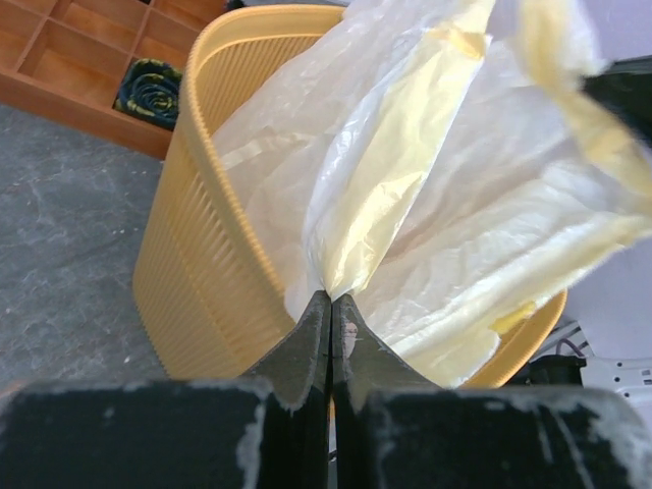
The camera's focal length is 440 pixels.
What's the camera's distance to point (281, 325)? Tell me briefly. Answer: The camera is 204 mm from point (281, 325).
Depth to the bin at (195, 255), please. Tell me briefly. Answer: It's 257 mm away.
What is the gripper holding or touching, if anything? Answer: A translucent plastic bag
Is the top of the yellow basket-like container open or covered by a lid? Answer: The top of the container is open, with no lid on it.
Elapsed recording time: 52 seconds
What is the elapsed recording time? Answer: The elapsed recording time is 52 seconds.
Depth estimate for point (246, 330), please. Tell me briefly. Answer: Close to 242 mm.
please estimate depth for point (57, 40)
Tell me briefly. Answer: I'd estimate 478 mm.
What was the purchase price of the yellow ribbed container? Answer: The photo does not show the price of the container, so it cannot be determined.
